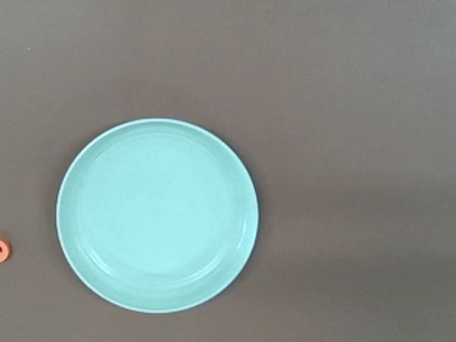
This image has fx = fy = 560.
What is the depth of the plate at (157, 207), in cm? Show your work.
Physical size ≈ 19.8 cm
Opposite edges: (57, 215), (258, 215)
Size in the image = 258 - 57 = 201 px
Distance = focal length × physical size / size in the image = 560 × 19.8 / 201 = 55.2 cm
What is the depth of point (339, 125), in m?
0.55
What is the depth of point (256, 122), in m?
0.55
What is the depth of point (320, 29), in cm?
53.2
